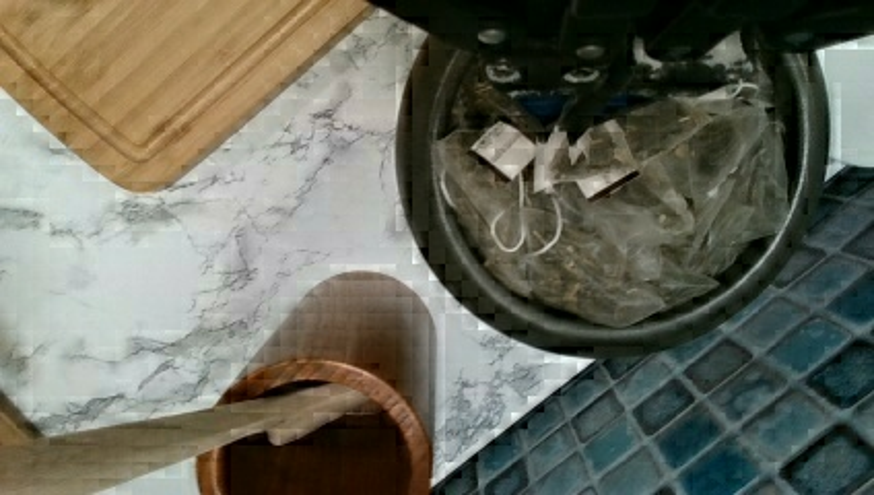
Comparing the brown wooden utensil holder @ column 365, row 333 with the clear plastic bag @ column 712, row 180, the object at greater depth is the brown wooden utensil holder.
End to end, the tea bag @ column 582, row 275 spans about 1.5 inches.
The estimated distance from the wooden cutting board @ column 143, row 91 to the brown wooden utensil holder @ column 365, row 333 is 7.3 inches.
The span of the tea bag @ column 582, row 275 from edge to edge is 1.0 inches.
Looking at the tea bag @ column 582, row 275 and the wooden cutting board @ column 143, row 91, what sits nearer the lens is the tea bag.
